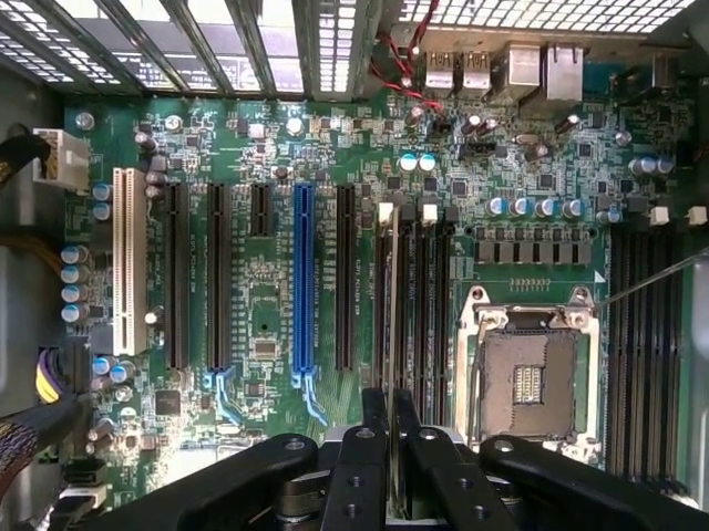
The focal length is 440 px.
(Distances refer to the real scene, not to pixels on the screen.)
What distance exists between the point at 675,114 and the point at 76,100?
0.997 ft

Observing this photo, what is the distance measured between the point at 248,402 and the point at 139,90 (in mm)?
159

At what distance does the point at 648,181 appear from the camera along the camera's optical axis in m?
0.228

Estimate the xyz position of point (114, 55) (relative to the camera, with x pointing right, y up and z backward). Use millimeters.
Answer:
(-95, 85, -171)

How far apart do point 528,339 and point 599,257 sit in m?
0.057

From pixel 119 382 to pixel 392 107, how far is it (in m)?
0.192

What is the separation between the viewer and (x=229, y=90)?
0.672ft

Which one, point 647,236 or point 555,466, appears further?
point 647,236

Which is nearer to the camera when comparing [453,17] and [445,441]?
[445,441]

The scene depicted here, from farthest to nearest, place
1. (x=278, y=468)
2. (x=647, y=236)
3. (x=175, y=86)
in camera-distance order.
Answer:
(x=647, y=236) > (x=175, y=86) > (x=278, y=468)

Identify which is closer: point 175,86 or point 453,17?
point 453,17

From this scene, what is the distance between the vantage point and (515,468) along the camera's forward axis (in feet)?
0.309

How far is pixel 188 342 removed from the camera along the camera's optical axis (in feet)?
0.703

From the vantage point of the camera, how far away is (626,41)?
0.624 ft

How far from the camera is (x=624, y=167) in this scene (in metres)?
0.227

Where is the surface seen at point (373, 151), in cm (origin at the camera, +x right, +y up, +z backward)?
(1.0, 6.0, -21.8)

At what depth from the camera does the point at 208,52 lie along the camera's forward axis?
16.8 centimetres

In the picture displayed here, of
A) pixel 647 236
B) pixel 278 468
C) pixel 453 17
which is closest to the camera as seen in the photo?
pixel 278 468

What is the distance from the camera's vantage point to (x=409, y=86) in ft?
0.678

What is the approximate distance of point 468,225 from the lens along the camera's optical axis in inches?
8.72

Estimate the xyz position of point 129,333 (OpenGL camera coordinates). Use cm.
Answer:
(-10.2, -2.9, -19.7)

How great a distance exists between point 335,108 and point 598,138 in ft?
0.452

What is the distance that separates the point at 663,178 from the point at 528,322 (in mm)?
106
